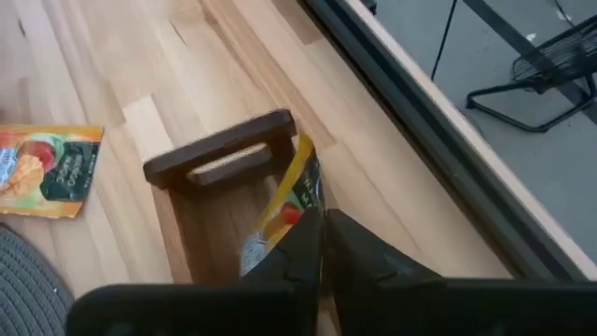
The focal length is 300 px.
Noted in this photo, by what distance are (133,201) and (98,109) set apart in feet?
0.257

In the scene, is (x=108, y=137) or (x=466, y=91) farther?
(x=466, y=91)

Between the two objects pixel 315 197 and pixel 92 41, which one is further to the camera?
pixel 92 41

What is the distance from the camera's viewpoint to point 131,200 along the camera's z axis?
19.2cm

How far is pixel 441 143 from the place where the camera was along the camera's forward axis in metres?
0.175

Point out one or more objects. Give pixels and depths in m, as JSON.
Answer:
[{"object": "orange-yellow tea sachet", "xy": [297, 191], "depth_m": 0.127}]

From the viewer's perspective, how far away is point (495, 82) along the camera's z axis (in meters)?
1.121

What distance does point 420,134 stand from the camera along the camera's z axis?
18.0 cm

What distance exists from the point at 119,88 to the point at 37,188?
3.37 inches

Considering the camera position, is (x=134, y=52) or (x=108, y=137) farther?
(x=134, y=52)

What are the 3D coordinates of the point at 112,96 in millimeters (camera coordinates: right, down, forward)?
(-134, -54, 219)

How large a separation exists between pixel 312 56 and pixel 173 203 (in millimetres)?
144

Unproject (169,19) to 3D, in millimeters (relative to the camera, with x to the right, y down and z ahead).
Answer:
(-101, -121, 240)

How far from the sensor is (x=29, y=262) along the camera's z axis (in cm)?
18.1

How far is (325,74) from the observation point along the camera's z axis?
0.699ft

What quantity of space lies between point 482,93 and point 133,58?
109.6cm

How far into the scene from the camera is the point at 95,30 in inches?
9.49

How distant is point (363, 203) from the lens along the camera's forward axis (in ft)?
0.596
